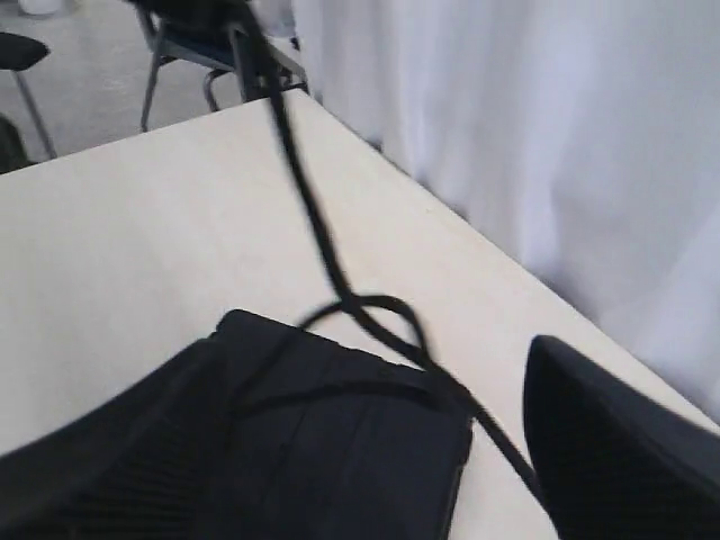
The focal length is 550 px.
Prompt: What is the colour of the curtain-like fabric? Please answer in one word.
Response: White

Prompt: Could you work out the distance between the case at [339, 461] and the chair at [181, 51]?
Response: 150.3 centimeters

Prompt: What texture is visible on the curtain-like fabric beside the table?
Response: The fabric hangs in soft vertical folds.

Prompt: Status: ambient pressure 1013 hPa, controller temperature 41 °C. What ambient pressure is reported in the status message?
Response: The reported ambient pressure is 1013 hPa.

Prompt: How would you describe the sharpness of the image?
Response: Somewhat blurry

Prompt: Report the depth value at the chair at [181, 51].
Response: 160.2 centimeters

